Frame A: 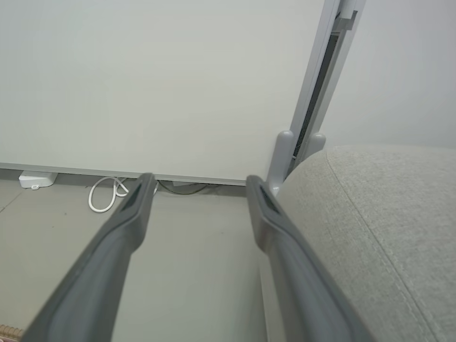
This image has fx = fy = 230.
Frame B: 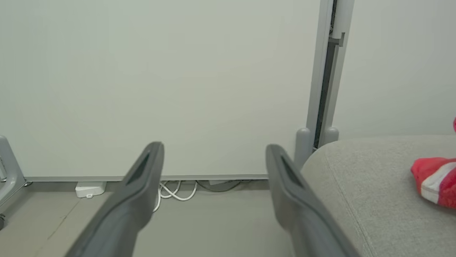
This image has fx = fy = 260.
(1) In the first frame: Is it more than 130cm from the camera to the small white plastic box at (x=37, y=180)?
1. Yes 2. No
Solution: 2
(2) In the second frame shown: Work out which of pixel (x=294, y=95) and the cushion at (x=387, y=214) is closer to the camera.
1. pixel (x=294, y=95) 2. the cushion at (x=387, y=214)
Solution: 2
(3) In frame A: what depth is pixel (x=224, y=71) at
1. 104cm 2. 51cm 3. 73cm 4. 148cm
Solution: 2
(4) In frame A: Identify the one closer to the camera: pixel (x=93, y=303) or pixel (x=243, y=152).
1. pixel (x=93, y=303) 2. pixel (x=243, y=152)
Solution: 1
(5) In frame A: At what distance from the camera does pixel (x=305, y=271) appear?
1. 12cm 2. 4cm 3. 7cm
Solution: 3
